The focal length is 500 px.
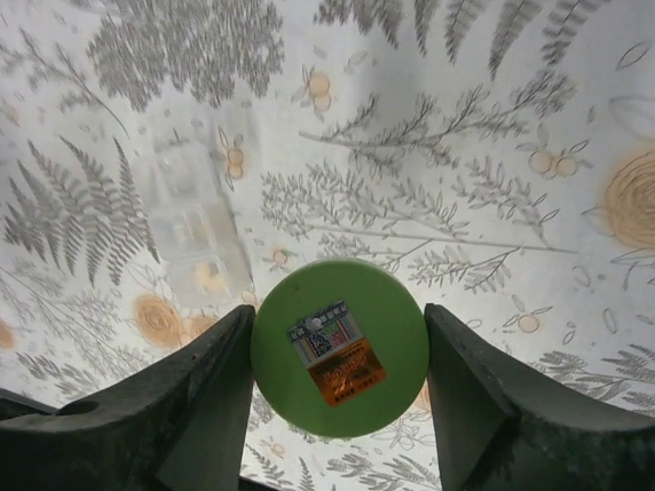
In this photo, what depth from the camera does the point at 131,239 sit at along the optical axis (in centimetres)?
31.5

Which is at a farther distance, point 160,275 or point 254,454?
point 254,454

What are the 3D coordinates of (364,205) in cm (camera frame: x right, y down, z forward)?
(1.9, -2.0, 24.5)

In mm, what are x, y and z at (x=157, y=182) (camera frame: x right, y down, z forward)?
(-98, -36, 291)

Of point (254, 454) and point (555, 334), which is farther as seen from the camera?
point (254, 454)

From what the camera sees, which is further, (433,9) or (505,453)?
(433,9)

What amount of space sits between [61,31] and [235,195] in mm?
135

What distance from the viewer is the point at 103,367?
372 millimetres

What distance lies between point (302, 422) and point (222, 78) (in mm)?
183

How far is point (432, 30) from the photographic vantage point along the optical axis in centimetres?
20.6

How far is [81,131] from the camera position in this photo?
0.986 feet

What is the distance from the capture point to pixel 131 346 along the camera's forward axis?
0.352 meters

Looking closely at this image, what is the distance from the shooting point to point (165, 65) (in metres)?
0.263

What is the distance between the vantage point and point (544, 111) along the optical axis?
200 millimetres

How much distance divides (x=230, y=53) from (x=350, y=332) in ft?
0.565

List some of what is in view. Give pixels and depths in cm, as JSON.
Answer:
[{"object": "cap", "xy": [339, 348], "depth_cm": 13.2}]

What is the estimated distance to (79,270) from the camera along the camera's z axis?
1.133 feet

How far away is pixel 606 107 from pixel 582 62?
2.0cm
